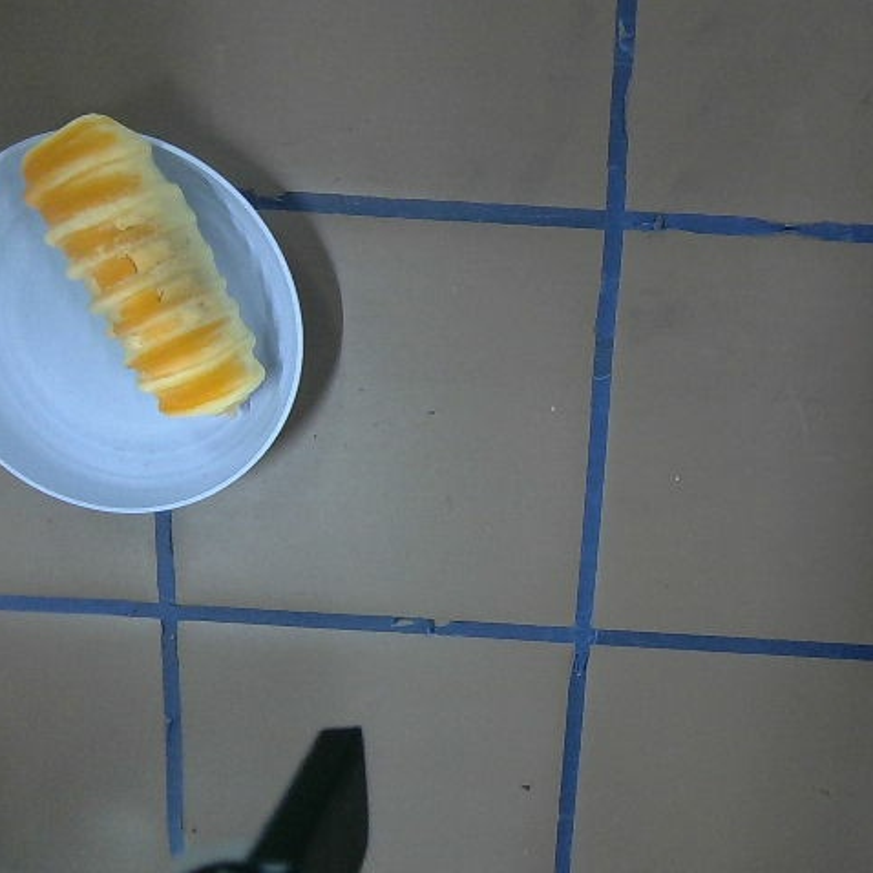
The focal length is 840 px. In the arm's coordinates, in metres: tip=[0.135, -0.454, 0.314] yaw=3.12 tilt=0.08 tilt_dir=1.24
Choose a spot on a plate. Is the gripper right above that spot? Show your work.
Plate: at (59, 411)
Spot straight below the gripper: (592, 443)
Gap right in the image: about -0.297 m
Gap up in the image: about 0.023 m
Image right, in the arm's axes = (cos(yaw), sin(yaw)) = (cos(3.12), sin(3.12)) = (-1.000, 0.022)
Image up, in the arm's axes = (-sin(yaw), cos(yaw)) = (-0.022, -1.000)
Move = gap right * image right + gap up * image up = -0.297 * (-1.000, 0.022) + 0.023 * (-0.022, -1.000) = (0.296, -0.030) m
Target = tip + move = (0.135, -0.454) + (0.296, -0.030) = (0.431, -0.484) m
Distance to move = sqrt(0.296^2 + (-0.030)^2) = 0.298 m
Lined up (within 0.02 m)? 0.298 >= 0.02, so no
